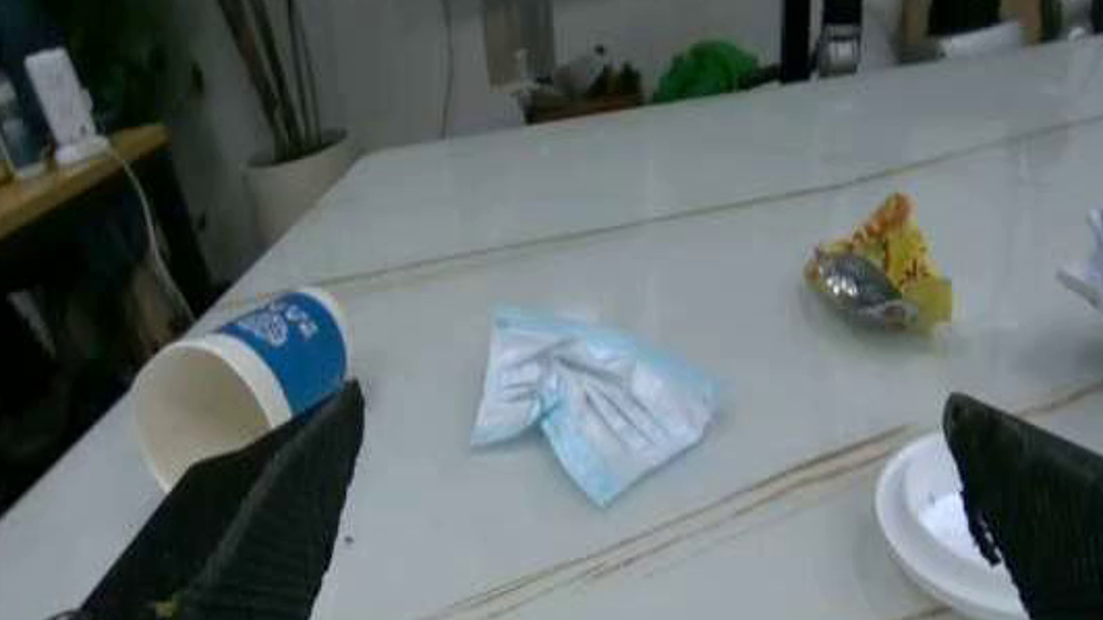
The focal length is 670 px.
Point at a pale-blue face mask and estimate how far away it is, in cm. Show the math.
Position in the image: (616, 407)
Opposite edges: (490, 360), (678, 451)
Apparent span = √((678 - 490)² + (451 - 360)²) = 209 px
True span ≈ 13.0 cm
Depth = focal length × true span / apparent span = 670 × 13.0 / 209 = 41.7 cm
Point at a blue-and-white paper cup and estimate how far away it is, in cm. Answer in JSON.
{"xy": [216, 390], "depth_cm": 37.7}
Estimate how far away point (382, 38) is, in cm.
245.1
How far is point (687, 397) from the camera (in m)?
0.397
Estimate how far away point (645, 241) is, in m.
0.574
